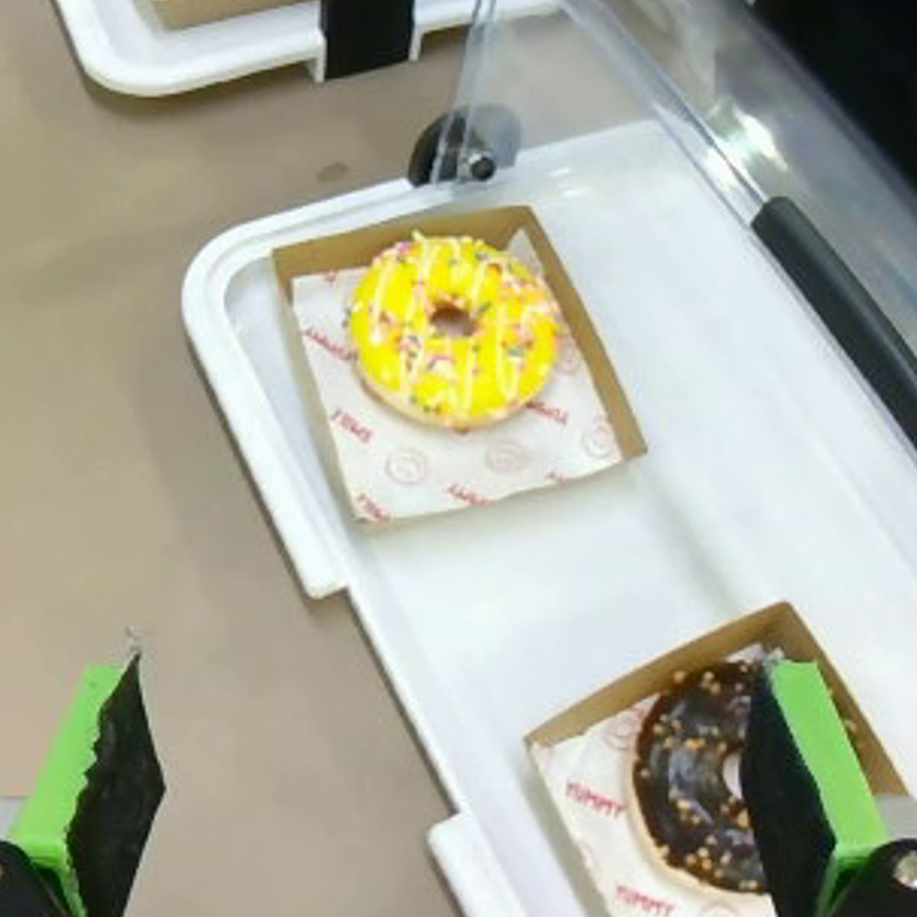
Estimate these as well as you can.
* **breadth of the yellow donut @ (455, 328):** 9.2 cm
